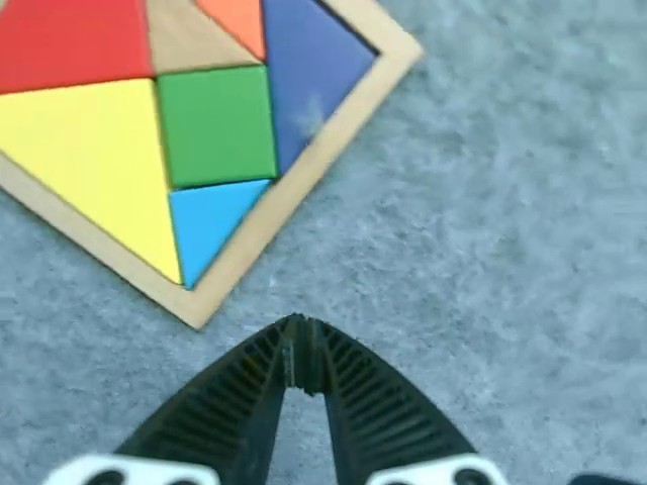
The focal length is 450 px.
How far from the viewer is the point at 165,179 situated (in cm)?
15.3

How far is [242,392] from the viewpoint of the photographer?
95 millimetres

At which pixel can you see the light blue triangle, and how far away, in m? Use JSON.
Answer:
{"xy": [212, 216], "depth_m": 0.155}

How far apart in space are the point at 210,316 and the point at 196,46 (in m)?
0.09

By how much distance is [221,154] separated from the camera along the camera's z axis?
0.492 ft

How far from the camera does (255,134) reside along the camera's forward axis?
0.489 ft

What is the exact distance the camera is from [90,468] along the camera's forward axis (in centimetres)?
7.2

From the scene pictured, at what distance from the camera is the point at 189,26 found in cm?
14.3

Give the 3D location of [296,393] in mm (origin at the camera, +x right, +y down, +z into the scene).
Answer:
(-15, 57, 173)

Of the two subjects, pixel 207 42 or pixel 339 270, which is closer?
pixel 207 42

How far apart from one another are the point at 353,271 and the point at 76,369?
0.11 m

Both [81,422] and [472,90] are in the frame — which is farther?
[81,422]

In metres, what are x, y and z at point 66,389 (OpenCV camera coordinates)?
(-0.102, 0.056, 0.173)

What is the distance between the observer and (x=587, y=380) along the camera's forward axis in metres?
0.17

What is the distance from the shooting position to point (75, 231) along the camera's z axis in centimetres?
15.5

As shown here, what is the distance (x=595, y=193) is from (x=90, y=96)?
0.564 feet

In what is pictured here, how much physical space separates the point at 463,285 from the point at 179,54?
123 mm
